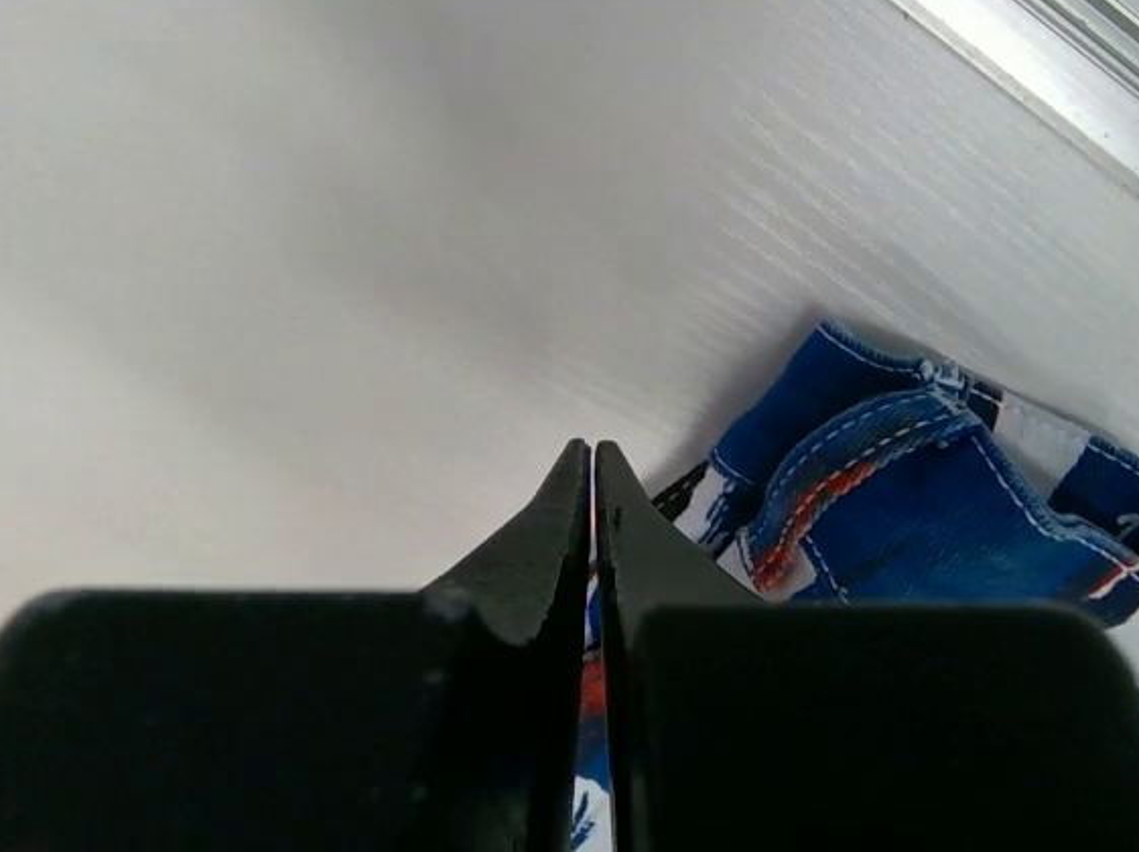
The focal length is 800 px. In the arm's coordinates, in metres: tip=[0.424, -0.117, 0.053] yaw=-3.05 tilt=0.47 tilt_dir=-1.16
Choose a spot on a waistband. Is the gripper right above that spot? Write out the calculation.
Waistband: pixel (926, 510)
Spot straight below the gripper: (620, 368)
Gap right in the picture ≈ 0.064 m
Gap up in the picture ≈ -0.008 m
Picture right, in the arm's axes = (cos(yaw), sin(yaw)) = (cos(-3.05), sin(-3.05)) = (-0.996, -0.091)
Picture up, in the arm's axes = (-sin(yaw), cos(yaw)) = (0.091, -0.996)
Move = gap right × picture right + gap up × picture up = 0.064 × (-0.996, -0.091) + (-0.008) × (0.091, -0.996) = (-0.064, 0.002) m
Goal = tip + move = (0.424, -0.117) + (-0.064, 0.002) = (0.360, -0.115) m
Length of the move = √((-0.064)² + 0.002²) = 0.064 m
Lined up (within 0.02 m)? 0.064 ≥ 0.02, so no
